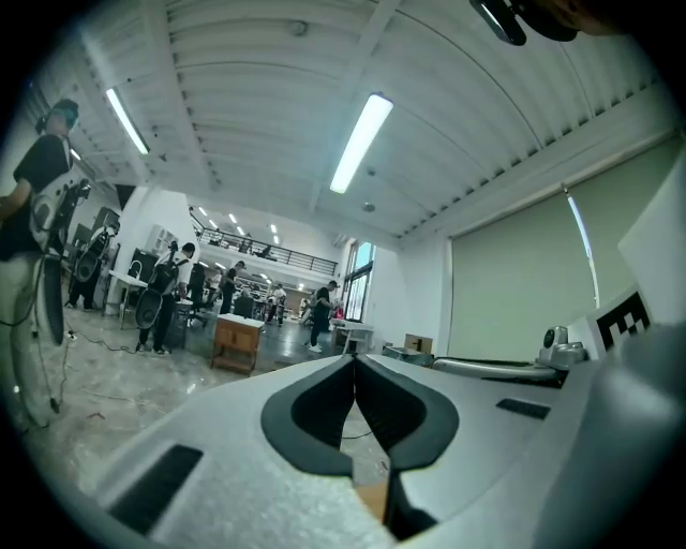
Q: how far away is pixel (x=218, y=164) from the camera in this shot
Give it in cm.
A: around 180 cm
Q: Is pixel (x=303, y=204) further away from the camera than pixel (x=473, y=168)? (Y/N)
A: Y
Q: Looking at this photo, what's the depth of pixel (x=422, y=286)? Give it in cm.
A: around 249 cm
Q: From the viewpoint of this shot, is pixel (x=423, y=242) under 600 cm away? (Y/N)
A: Y
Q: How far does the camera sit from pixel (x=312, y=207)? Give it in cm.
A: around 249 cm
